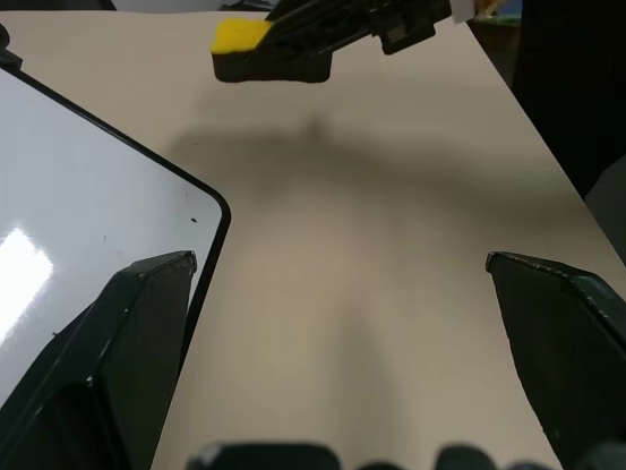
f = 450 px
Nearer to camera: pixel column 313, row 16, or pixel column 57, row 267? Pixel column 57, row 267.
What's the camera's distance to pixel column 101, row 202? 13.0 centimetres.
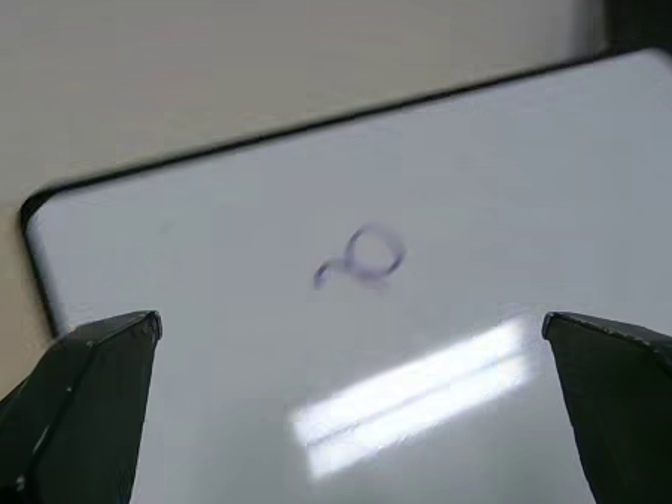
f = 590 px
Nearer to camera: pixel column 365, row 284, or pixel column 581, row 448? Pixel column 581, row 448.
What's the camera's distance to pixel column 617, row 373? 8.5 centimetres.
